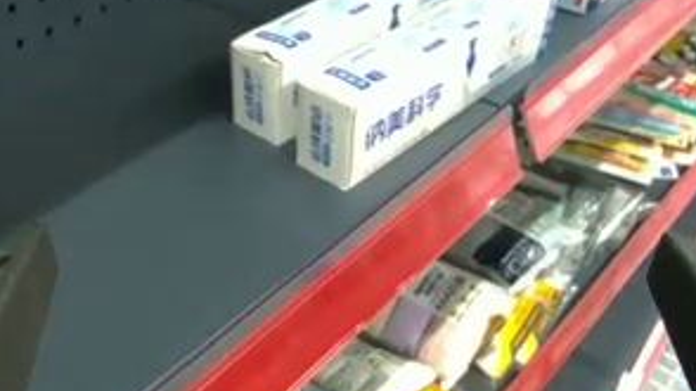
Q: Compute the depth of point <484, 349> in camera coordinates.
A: 33.5 inches
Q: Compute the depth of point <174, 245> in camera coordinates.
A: 15.0 inches
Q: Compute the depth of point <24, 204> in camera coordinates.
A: 16.2 inches
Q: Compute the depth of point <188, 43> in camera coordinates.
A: 22.4 inches
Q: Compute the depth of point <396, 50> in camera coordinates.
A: 17.4 inches
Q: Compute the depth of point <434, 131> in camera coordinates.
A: 18.7 inches
